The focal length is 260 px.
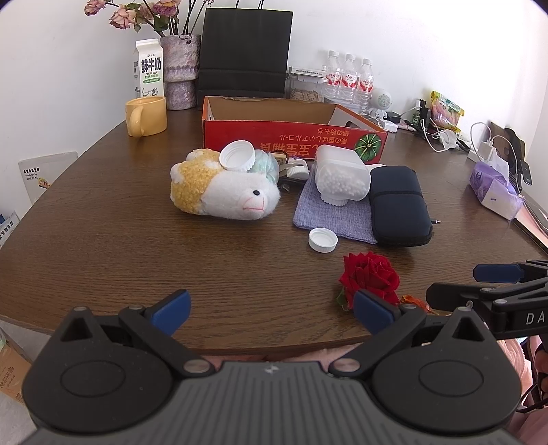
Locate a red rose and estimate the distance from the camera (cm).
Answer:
(372, 279), 18.9 cm

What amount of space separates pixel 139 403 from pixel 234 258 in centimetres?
19.6

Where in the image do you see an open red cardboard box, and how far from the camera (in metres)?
[295,137], 0.387 metres

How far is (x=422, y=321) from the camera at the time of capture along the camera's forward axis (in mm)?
76

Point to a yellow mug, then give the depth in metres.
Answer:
(146, 115), 0.451 metres

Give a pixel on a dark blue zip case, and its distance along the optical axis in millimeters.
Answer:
(399, 205), 277 millimeters

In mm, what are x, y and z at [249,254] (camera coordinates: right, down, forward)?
(-22, 24, 243)

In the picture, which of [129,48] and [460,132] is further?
[460,132]

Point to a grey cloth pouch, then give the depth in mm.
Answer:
(329, 216), 300 mm

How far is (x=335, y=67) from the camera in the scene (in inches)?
27.89

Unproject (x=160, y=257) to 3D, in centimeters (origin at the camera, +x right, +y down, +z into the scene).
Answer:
(-10.7, 2.7, 22.6)

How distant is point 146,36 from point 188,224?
76.4cm

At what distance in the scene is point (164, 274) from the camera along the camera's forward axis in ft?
0.693

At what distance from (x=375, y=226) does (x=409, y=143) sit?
1.771 feet

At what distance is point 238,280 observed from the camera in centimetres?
21.7

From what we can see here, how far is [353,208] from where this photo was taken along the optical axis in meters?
0.320

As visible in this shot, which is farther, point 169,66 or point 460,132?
point 460,132

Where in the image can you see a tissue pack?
[493,190]

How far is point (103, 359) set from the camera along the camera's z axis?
0.171ft

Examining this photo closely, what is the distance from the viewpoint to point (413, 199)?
27.6 cm

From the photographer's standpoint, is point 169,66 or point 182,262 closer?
point 182,262

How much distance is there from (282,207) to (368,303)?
8.20 inches

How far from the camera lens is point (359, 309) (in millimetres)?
121
